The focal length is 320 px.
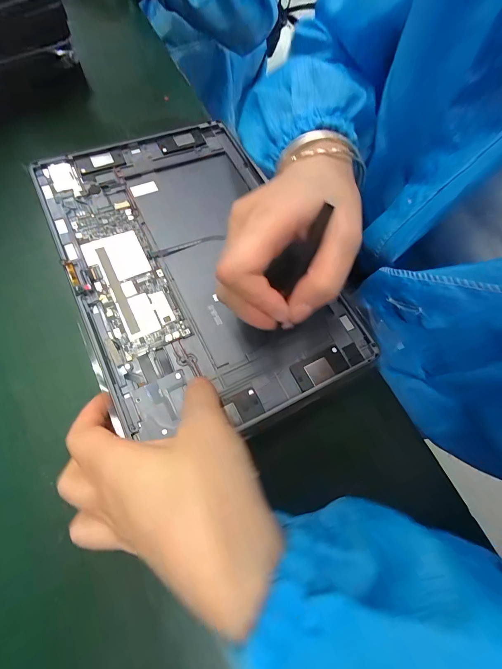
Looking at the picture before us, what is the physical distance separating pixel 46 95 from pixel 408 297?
1.250 ft

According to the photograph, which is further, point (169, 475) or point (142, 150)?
point (142, 150)

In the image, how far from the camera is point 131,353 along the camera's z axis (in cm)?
19.8

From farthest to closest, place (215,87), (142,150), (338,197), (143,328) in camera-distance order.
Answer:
(215,87) → (142,150) → (143,328) → (338,197)

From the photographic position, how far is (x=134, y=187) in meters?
0.254

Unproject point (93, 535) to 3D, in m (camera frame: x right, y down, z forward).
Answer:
(-0.078, 0.099, 0.155)

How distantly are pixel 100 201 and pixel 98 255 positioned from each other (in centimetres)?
5.4

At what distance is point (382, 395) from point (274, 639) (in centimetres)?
18.4

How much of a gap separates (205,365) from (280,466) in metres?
0.094

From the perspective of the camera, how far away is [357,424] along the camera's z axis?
0.774ft

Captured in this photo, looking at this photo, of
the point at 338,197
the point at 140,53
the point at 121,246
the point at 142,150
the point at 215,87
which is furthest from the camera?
the point at 215,87

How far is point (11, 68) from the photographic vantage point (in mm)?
272

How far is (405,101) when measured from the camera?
0.693ft

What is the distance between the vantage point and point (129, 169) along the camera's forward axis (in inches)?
10.24

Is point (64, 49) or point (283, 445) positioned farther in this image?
point (64, 49)

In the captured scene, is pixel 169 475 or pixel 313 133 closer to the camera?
pixel 169 475

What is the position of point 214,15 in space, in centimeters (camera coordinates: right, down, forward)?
(-4.7, -41.7, 41.1)

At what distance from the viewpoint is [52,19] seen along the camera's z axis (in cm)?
26.9

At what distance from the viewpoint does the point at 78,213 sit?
23.7 centimetres

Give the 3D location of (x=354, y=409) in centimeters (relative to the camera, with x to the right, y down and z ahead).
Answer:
(8.0, 5.8, 24.2)

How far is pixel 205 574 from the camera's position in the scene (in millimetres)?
105

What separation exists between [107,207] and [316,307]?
18.1 cm

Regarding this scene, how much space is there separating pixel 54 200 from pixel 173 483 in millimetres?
231
